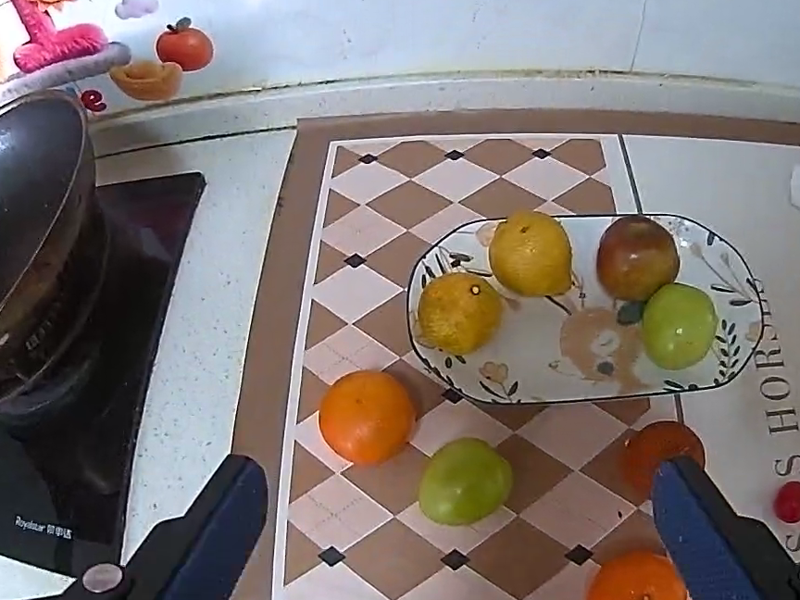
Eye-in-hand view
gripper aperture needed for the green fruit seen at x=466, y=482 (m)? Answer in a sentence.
The span of the green fruit seen at x=466, y=482 from edge to edge is 0.057 m.
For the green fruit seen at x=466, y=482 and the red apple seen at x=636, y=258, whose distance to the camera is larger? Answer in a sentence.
From the camera's viewpoint, the farther of the green fruit seen at x=466, y=482 and the red apple seen at x=636, y=258 is the red apple.
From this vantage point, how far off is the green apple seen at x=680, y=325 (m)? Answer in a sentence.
Looking through the camera, the green apple seen at x=680, y=325 is about 0.361 m away.
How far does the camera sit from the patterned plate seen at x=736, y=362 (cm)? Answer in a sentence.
From the viewpoint of this photo, the patterned plate seen at x=736, y=362 is 37.7 cm away.
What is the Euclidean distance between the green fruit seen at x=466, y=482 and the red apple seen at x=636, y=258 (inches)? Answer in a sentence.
From the green fruit seen at x=466, y=482 to the red apple seen at x=636, y=258 it is 7.6 in.
